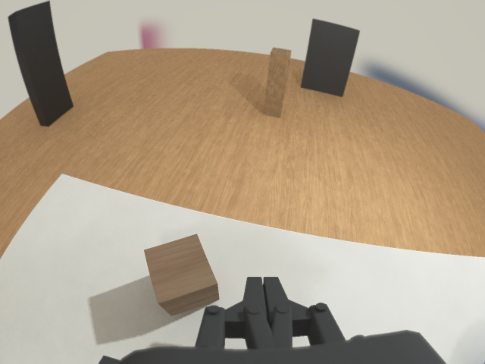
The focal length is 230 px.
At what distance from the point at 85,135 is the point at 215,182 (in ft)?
4.628

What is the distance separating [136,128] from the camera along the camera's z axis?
6.173ft

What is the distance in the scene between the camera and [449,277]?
0.450 feet

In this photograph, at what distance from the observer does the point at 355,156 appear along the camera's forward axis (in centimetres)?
178.1

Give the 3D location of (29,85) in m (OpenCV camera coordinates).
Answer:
(-2.242, -1.011, 1.547)

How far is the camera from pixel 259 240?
16.5cm

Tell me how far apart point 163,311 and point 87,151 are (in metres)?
1.994

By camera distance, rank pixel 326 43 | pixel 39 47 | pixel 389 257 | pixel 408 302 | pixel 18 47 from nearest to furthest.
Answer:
pixel 408 302 → pixel 389 257 → pixel 18 47 → pixel 39 47 → pixel 326 43

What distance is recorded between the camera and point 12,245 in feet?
0.429

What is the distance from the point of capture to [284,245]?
0.163m

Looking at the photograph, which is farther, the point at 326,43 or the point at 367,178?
the point at 326,43

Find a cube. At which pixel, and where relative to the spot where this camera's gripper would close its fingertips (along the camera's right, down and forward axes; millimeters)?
[181,275], offset (-41, -3, 3)

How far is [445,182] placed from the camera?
1.653 meters

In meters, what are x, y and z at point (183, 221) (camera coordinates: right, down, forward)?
(-0.045, 0.030, 0.173)

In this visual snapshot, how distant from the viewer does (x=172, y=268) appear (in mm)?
112

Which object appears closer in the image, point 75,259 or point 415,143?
point 75,259

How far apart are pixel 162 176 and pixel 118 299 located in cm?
143.4

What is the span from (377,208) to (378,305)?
1.516 m
